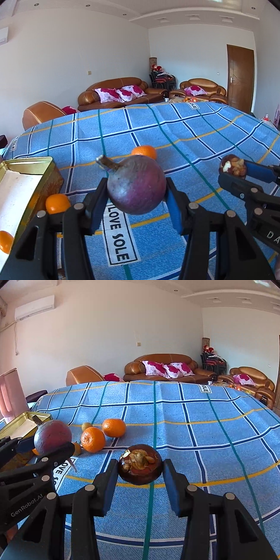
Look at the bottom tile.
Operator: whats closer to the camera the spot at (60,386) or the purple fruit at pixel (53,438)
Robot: the purple fruit at pixel (53,438)
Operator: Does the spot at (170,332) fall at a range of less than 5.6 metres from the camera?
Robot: yes
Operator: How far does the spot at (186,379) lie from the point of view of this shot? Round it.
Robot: 2.4 metres
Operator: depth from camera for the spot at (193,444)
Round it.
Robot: 0.2 metres
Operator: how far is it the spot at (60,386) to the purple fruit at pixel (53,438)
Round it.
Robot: 2.5 metres
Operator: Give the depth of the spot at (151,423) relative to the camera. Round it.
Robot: 0.3 metres
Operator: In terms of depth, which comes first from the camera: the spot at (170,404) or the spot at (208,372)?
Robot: the spot at (170,404)
